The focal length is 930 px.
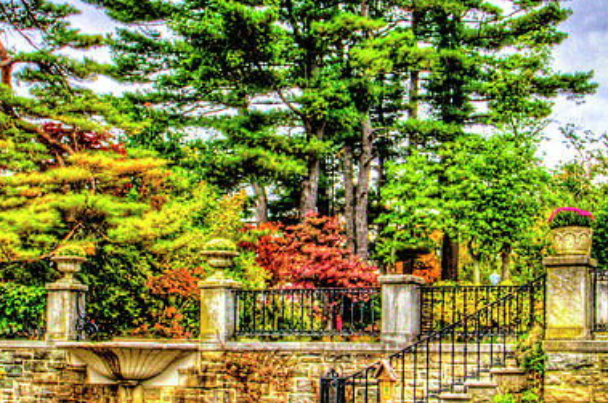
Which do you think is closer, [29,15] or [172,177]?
[172,177]

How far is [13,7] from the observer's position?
77.2ft

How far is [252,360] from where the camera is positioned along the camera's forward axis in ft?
45.0

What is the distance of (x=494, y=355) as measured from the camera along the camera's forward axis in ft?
41.9

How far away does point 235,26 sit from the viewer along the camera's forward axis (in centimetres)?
2239

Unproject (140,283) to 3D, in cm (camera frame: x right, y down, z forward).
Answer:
(-308, 153, 1739)

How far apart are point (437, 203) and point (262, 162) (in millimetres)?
4350

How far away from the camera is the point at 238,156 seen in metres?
22.6

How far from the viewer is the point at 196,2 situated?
78.3ft

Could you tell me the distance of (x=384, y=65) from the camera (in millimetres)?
22058

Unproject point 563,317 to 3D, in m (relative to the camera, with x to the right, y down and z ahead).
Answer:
(3.02, 1.34, 10.91)

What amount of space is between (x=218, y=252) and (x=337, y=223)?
8050 mm

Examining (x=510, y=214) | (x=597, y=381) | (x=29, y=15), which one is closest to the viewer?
(x=597, y=381)

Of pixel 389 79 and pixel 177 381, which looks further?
pixel 389 79

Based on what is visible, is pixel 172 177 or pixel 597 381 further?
pixel 172 177

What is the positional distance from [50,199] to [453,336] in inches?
338

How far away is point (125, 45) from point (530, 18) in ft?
35.7

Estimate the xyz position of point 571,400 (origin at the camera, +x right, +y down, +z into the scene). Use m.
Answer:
(3.05, 2.26, 10.71)

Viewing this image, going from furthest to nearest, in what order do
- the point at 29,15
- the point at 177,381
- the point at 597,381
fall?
1. the point at 29,15
2. the point at 177,381
3. the point at 597,381

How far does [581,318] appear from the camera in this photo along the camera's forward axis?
10820 mm

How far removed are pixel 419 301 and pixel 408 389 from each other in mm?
1352

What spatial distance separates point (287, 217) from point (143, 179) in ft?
25.1

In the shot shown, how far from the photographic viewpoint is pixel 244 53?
2311 cm
